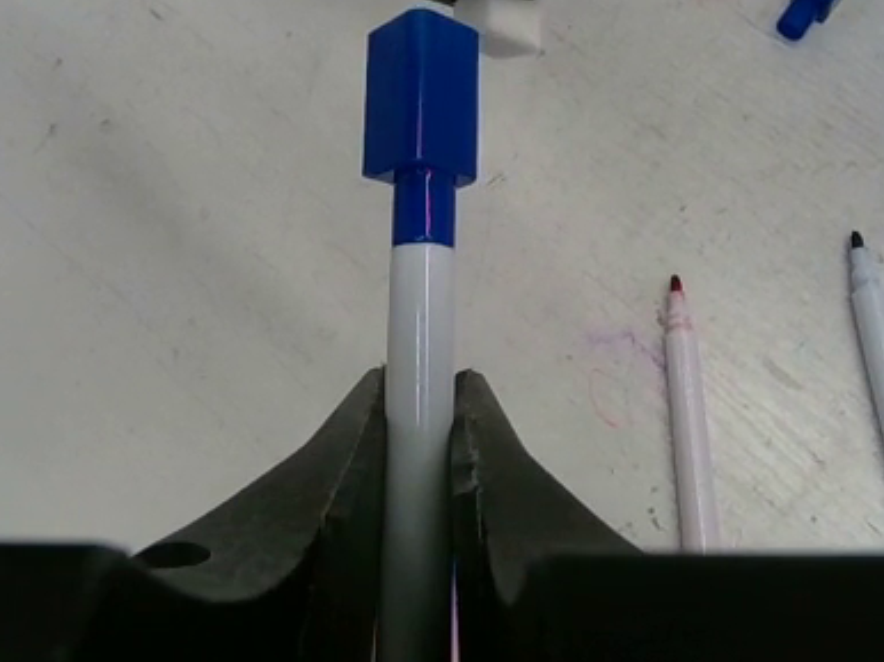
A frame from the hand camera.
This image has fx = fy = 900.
Input: Give an estimate of the overall length of the blue pen cap near x=420, y=150. [centimeters] Reply in plain English.
Output: Looks like 3.3 cm.
Input: Tell me the distance between the camera and the blue pen cap near x=420, y=150. [centimeters] Reply in plain English.
Output: About 12.0 cm.
Input: What width must the gripper clear to close on the blue pen cap near x=420, y=150? [centimeters] Reply in plain English.
Output: Best guess: 1.6 cm.
